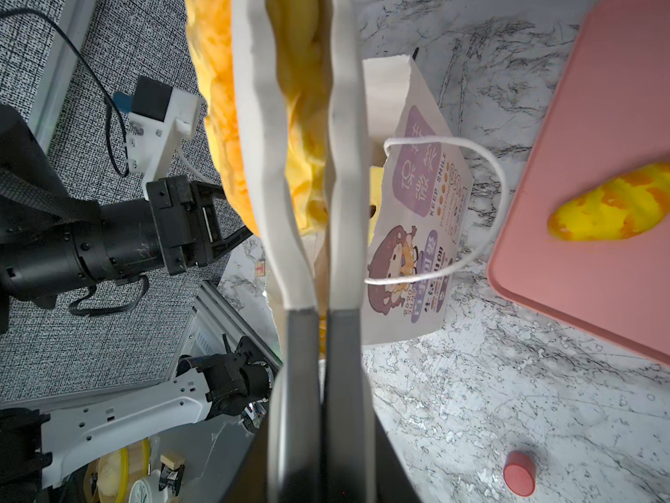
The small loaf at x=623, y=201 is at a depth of 323mm.
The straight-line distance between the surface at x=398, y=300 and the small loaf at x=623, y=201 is 258mm.
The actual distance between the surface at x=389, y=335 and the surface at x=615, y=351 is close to 259mm.
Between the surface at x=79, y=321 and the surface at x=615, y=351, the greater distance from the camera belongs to the surface at x=79, y=321.
